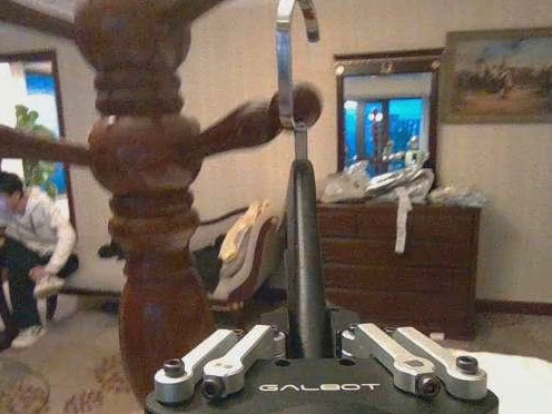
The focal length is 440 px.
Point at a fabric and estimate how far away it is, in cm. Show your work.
Pixel: (43, 230)
Endpoints: (20, 240), (49, 199)
Apparent span = √((49 − 20)² + (240 − 199)²) = 50 px
Real span ≈ 34.7 cm
Depth = focal length × real span ÷ apparent span = 440 × 34.7 ÷ 50 = 305.4 cm
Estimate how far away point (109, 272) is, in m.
3.264
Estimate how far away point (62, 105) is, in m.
3.861
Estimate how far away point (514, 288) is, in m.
3.279
